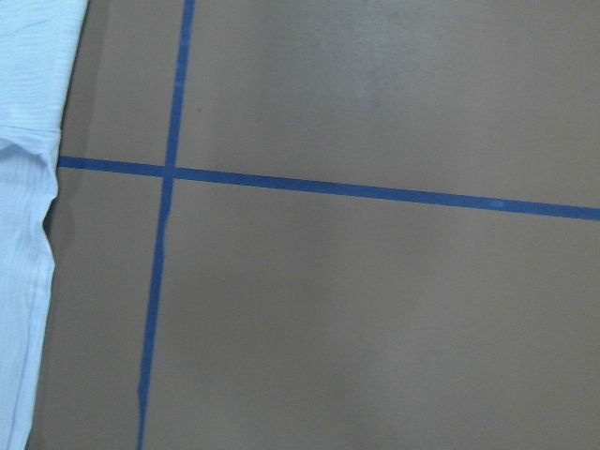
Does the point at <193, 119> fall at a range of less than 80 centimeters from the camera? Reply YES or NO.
YES
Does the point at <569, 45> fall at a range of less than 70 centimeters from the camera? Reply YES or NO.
YES
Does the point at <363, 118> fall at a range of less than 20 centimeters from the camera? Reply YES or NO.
NO
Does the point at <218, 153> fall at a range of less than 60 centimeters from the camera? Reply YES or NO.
YES
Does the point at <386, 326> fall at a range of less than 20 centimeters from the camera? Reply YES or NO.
NO
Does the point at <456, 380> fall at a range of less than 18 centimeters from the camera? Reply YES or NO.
NO
